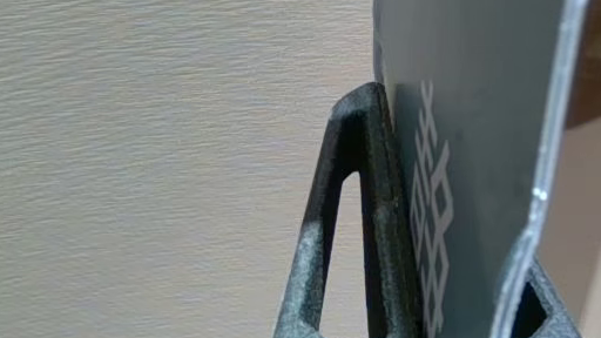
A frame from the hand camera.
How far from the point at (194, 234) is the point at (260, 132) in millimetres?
About 31 millimetres
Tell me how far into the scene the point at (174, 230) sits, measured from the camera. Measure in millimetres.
About 186 millimetres
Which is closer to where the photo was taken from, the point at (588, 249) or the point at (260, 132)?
The point at (260, 132)
